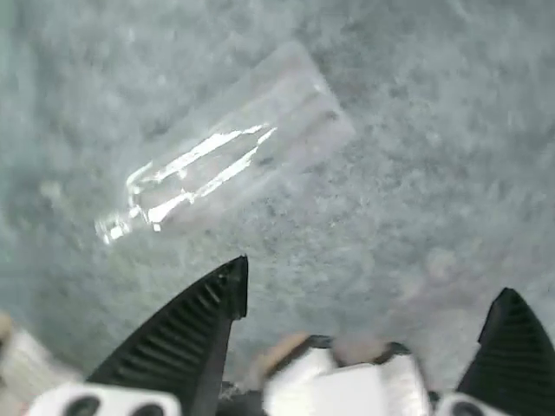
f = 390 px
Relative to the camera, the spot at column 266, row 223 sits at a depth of 8 inches.
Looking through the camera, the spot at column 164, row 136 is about 7 inches away.
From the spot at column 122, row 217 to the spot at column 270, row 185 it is 3 inches.
